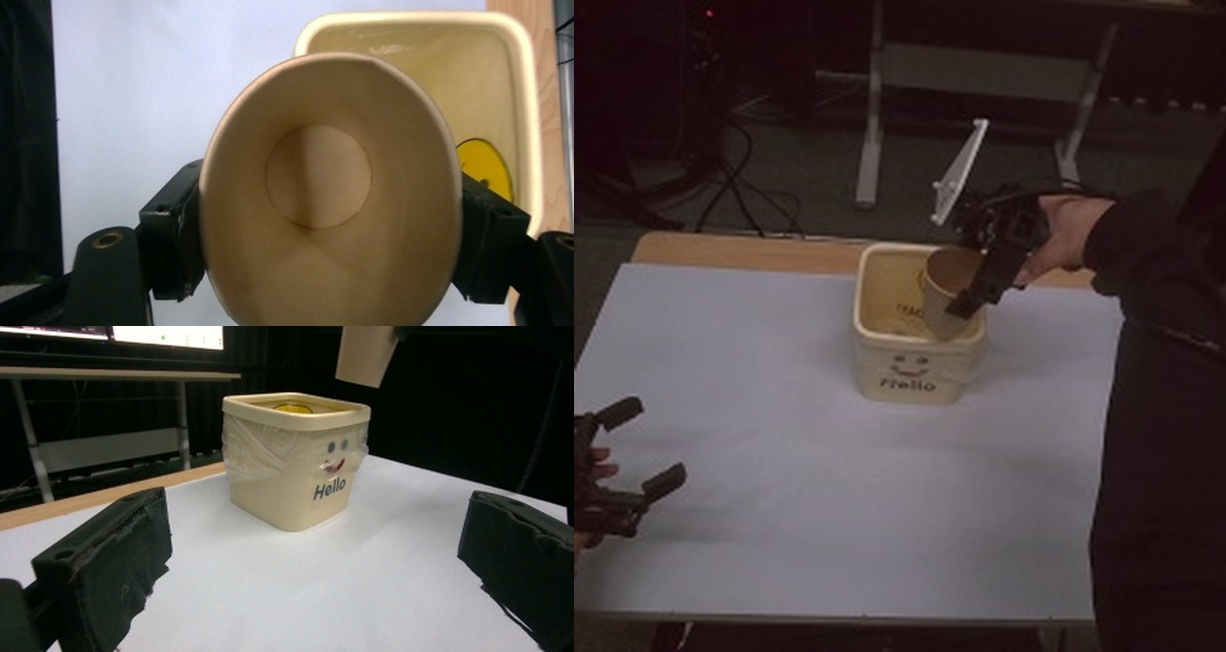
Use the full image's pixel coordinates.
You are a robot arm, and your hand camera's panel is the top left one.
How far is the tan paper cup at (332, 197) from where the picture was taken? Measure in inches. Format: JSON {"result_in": 5.6}
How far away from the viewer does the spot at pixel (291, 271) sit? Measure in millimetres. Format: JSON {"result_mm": 101}
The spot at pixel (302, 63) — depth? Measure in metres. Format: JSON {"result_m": 0.070}
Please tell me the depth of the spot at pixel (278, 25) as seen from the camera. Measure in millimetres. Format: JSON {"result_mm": 339}
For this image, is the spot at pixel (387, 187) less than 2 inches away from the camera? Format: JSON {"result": false}
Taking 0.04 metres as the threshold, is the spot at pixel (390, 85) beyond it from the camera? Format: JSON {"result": true}
